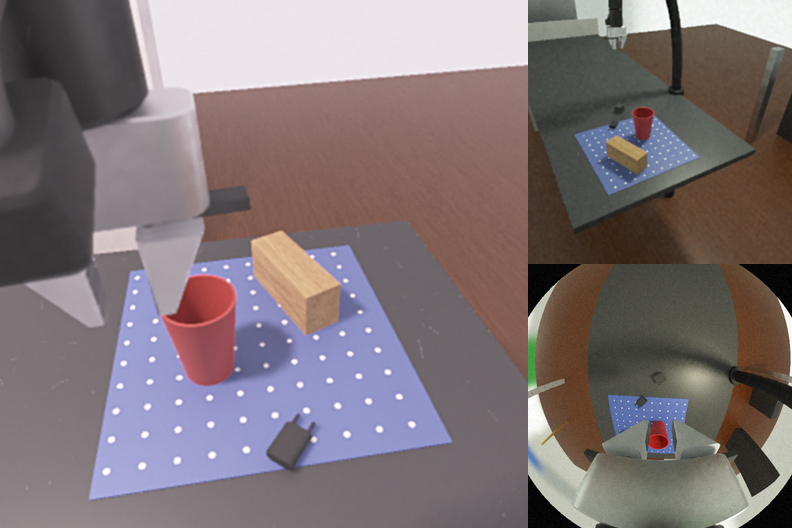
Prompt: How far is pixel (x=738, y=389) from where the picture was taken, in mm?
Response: 1217 mm

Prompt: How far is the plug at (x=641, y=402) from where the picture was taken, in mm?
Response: 390 mm

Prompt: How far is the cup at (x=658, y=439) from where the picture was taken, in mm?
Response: 398 mm

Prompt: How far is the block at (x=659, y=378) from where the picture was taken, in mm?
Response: 340 mm

